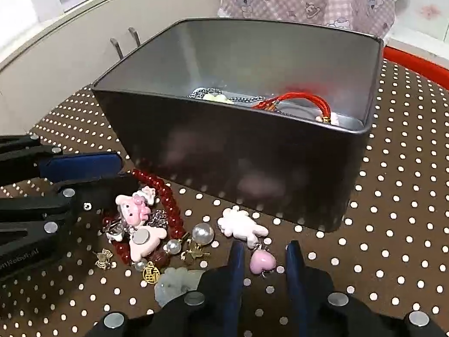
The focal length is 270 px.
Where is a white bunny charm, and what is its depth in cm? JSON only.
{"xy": [234, 222], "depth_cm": 13.3}
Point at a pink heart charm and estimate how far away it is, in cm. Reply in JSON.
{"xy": [263, 261], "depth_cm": 12.0}
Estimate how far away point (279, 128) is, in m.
0.091
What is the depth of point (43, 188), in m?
0.165
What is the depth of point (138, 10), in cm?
60.3
